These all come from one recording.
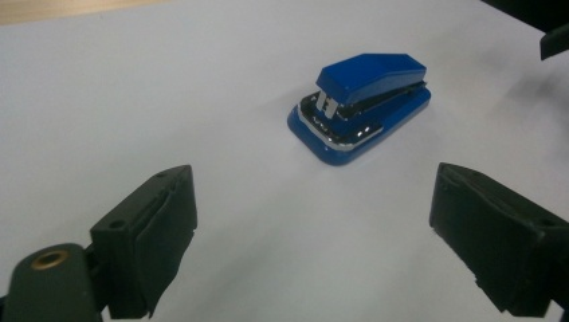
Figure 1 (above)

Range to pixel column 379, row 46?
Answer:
I'd say 0.313 meters.
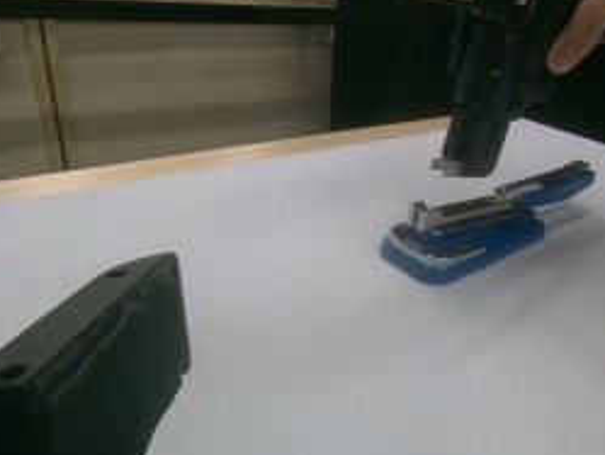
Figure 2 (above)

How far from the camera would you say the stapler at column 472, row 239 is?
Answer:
Somewhere near 0.341 meters.
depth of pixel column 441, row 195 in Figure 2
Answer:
Pixel column 441, row 195 in Figure 2 sits about 0.442 meters away.
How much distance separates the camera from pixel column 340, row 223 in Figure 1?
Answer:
It's about 0.176 meters away.
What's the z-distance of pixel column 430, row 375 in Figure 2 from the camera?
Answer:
Roughly 0.247 meters.
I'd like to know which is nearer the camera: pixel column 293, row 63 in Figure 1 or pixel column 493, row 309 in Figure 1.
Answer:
Pixel column 493, row 309 in Figure 1 is closer.
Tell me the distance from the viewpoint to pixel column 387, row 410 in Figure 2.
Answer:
It's about 0.228 meters away.
